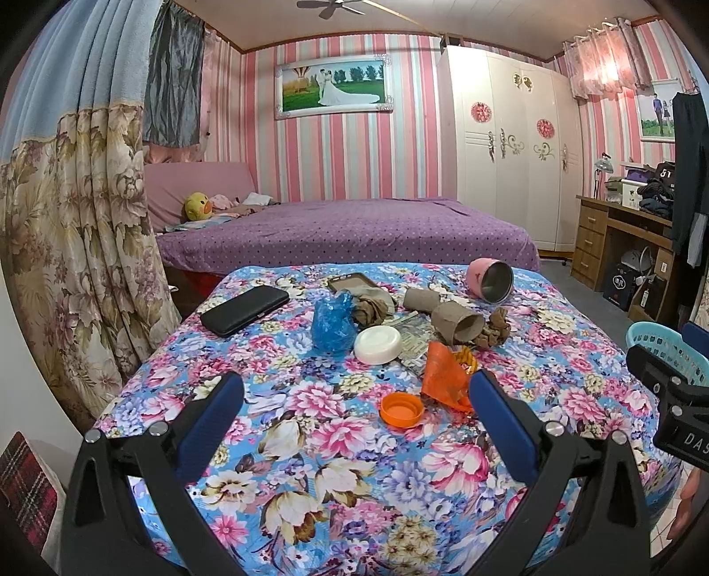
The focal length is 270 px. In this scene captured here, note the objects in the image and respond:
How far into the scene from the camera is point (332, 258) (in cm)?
114.7

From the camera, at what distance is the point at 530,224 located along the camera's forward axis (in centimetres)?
228.9

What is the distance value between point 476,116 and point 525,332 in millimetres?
2488

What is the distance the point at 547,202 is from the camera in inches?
85.66

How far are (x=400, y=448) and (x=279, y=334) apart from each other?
9.51 inches

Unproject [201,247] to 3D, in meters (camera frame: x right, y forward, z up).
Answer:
(-0.763, 1.197, 0.217)

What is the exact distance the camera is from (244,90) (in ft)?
8.100

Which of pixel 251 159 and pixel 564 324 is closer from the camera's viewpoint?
pixel 564 324

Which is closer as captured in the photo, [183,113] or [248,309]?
[248,309]

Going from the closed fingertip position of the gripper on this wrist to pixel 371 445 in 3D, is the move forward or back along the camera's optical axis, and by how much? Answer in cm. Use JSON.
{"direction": "forward", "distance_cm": 7.8}

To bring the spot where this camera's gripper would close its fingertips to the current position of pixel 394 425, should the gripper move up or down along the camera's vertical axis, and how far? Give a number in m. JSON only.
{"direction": "down", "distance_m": 0.086}

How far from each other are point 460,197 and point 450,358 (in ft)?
7.832

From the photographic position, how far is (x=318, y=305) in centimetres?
32.2

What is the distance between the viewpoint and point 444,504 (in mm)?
147

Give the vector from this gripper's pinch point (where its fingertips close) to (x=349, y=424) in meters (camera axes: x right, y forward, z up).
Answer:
(-0.004, 0.099, -0.087)

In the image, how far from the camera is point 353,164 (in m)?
2.819

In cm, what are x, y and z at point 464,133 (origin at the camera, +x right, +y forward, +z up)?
(100.2, 205.2, 143.9)

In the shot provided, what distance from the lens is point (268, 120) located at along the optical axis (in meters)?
2.641

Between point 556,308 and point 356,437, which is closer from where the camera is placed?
point 356,437

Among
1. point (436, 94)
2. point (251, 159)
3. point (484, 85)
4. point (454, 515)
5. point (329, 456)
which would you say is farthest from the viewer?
point (251, 159)

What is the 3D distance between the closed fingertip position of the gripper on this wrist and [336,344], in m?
0.187

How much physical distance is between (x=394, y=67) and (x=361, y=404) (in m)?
3.370

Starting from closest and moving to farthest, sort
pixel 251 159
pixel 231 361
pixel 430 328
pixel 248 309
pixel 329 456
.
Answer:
pixel 329 456 < pixel 231 361 < pixel 430 328 < pixel 248 309 < pixel 251 159

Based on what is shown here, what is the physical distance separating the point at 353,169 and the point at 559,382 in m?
2.995

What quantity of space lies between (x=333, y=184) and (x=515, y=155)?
6.539ft

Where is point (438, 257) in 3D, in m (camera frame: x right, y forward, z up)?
(0.352, 1.111, 0.143)

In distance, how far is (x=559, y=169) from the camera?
202.3 centimetres
